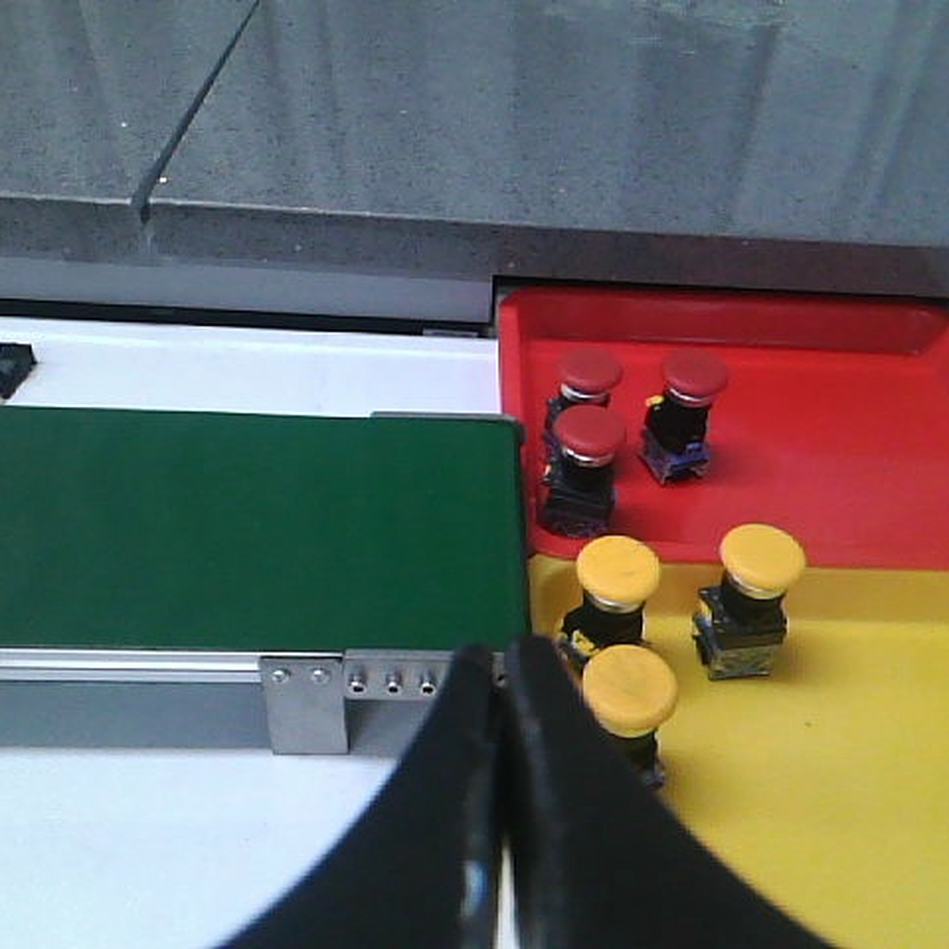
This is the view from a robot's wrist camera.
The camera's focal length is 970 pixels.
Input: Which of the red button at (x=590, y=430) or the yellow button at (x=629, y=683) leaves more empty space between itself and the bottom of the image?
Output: The red button
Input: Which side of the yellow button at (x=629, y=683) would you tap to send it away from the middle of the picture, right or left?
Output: Left
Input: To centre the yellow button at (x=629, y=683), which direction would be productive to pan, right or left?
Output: Right
